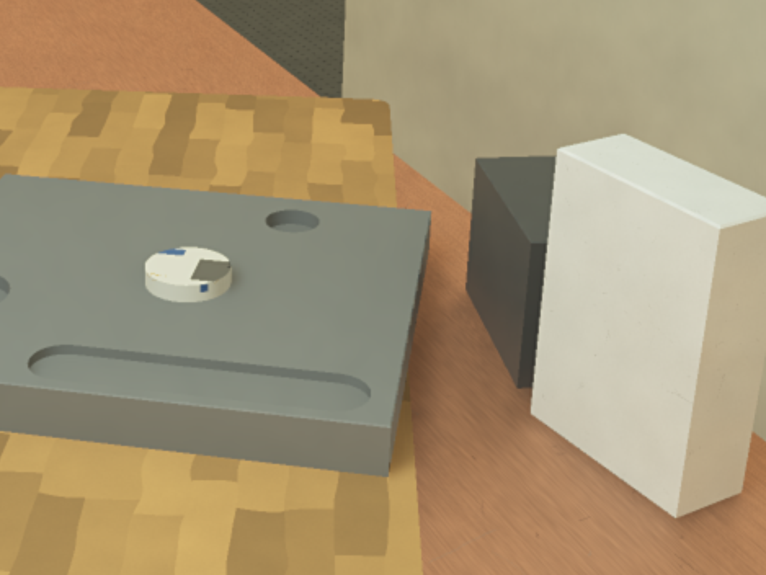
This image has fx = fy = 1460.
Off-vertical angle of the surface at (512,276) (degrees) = 0
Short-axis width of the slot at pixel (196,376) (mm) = 25
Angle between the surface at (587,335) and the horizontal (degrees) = 90
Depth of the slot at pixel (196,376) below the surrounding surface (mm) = 4
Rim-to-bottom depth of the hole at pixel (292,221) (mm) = 7
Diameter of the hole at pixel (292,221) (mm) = 23
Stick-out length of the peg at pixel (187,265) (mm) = 7
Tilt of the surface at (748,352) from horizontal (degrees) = 90
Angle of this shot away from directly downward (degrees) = 63
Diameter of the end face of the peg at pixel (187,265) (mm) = 33
